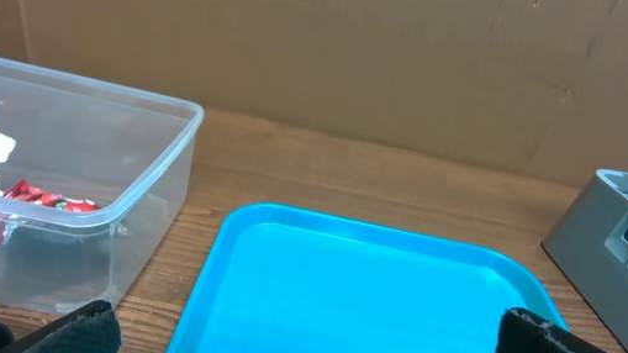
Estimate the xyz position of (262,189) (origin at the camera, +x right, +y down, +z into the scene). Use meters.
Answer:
(-0.058, 0.015, 0.449)

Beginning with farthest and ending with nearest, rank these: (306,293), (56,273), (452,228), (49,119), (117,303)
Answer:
(452,228)
(49,119)
(306,293)
(117,303)
(56,273)

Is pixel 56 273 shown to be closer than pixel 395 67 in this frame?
Yes

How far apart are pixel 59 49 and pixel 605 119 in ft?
2.688

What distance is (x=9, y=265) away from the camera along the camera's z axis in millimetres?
239

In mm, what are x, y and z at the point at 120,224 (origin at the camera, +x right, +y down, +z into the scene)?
(-113, 28, 232)

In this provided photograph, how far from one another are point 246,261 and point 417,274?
0.522 ft

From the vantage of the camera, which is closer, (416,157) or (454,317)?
(454,317)

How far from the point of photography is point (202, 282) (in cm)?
29.7

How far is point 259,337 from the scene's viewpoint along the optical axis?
27.9cm

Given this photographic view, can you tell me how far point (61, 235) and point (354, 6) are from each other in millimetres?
456

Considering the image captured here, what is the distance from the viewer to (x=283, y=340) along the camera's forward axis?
282mm

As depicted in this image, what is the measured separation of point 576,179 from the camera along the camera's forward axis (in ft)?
2.118

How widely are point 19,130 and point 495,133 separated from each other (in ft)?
1.998

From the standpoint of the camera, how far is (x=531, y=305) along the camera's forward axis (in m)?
0.364

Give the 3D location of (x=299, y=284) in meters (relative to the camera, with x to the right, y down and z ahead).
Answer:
(-0.012, 0.090, 0.332)

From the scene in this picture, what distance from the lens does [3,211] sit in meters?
0.204

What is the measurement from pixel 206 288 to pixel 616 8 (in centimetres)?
60.5

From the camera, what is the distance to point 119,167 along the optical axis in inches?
15.47

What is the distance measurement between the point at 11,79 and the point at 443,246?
0.438 meters

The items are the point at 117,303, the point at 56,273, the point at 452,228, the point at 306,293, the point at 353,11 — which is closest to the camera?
the point at 56,273

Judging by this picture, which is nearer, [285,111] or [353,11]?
[353,11]

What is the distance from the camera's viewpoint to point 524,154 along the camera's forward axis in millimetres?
629
